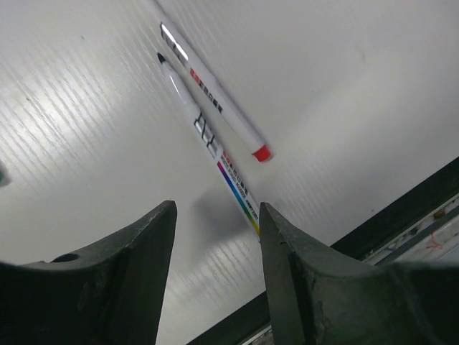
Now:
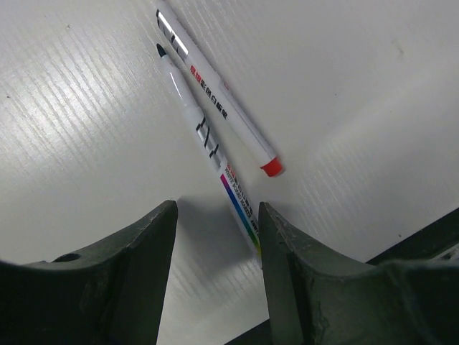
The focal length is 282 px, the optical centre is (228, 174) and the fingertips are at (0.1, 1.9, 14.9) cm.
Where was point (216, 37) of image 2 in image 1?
[210, 45]
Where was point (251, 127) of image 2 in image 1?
[242, 119]
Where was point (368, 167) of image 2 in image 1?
[343, 153]
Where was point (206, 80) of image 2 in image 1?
[203, 81]
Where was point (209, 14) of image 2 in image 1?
[204, 25]
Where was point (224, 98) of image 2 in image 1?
[220, 95]
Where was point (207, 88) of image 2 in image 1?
[205, 87]
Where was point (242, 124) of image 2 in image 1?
[235, 117]
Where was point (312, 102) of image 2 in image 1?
[292, 97]
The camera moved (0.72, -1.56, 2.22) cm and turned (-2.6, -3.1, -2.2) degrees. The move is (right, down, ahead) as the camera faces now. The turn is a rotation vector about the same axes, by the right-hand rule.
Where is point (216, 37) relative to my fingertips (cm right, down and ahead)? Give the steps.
In image 1: (210, 45)
Lens distortion: small
Corrected for the turn = (210, 45) rotated by (2.6, 3.1, 2.2) degrees = (230, 29)
Shift in x = 230 − 216 = 14 px
Pixels from centre = 230 − 228 = 2 px
Depth = (focal length × move right − pixels from centre × move ahead) / shift = (282 × 0.72 − 2 × 2.22) / 14 = (203.04 − 4.44) / 14 = 198.6 / 14 = 14.2 cm
Right of the camera = (x − centre x) × depth / focal length = (216 − 228) × 14.2 / 282 = -0.6 cm
Down from the camera = (y − centre y) × depth / focal length = (37 − 174) × 14.2 / 282 = -6.9 cm
From the fingertips = (right, down, depth) − fingertips = (-0.6, -6.9, 14.2) − (0.1, 1.9, 14.9) = (-0.7, -8.8, -0.7) cm
Between the fingers? no
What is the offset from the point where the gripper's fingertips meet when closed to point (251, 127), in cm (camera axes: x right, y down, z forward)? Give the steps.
In image 1: (242, 119)
Lens distortion: small
Corrected for the turn = (242, 119) rotated by (2.6, 3.1, 2.2) degrees = (260, 106)
Shift in y = 106 − 127 = -21 px
Pixels from centre = 106 − 174 = -68 px
Depth = (focal length × move down − pixels from centre × move ahead) / shift = (282 × (-1.56) − (-68) × 2.22) / (-21) = (-439.92 − (-150.96)) / (-21) = -288.96 / (-21) = 13.8 cm
Right of the camera = (x − centre x) × depth / focal length = (251 − 228) × 13.8 / 282 = 1.1 cm
Down from the camera = (y − centre y) × depth / focal length = (127 − 174) × 13.8 / 282 = -2.3 cm
From the fingertips = (right, down, depth) − fingertips = (1.1, -2.3, 13.8) − (0.1, 1.9, 14.9) = (1.0, -4.2, -1.1) cm
Between the fingers? no
